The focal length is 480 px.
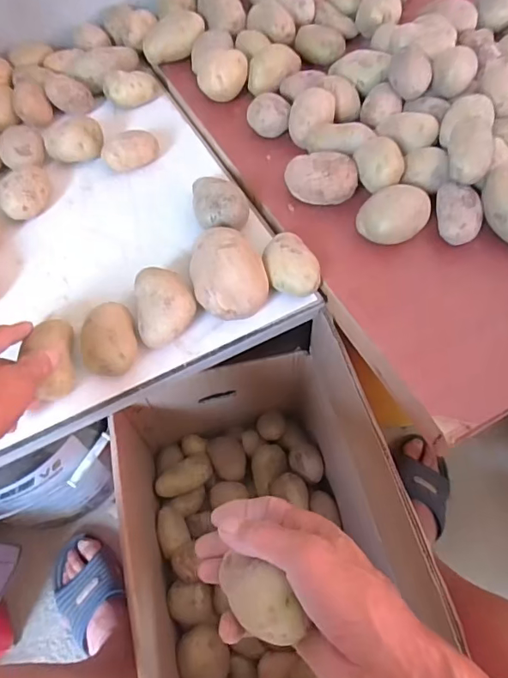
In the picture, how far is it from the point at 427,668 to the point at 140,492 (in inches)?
18.10

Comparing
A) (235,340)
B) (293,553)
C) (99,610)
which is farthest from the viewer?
(99,610)

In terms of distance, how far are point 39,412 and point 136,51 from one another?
0.540 m

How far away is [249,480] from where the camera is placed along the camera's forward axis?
0.748 m

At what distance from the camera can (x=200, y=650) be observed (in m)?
0.613

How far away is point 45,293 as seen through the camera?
52.0 centimetres

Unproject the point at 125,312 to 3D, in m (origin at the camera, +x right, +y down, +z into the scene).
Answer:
(-0.126, -0.026, 0.476)

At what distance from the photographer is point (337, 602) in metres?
0.271

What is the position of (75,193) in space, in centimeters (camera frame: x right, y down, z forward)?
(-22.3, -18.1, 60.3)

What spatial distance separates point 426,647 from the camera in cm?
26.0

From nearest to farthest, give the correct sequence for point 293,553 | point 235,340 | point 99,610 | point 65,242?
point 293,553
point 235,340
point 65,242
point 99,610

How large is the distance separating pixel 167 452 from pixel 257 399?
187 mm

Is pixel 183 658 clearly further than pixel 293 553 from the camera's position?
Yes

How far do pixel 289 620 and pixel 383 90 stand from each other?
573mm

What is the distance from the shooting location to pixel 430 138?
54.7cm

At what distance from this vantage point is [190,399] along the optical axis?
70.3 centimetres

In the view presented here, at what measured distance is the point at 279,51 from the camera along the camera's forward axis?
2.042 feet

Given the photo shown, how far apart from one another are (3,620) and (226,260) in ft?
2.089

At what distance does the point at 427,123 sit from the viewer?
0.544 metres

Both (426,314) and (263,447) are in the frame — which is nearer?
(426,314)

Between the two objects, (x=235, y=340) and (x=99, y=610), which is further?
(x=99, y=610)

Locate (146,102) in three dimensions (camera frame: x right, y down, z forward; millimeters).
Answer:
(-149, -327, 670)

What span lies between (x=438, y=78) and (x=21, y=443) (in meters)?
0.617
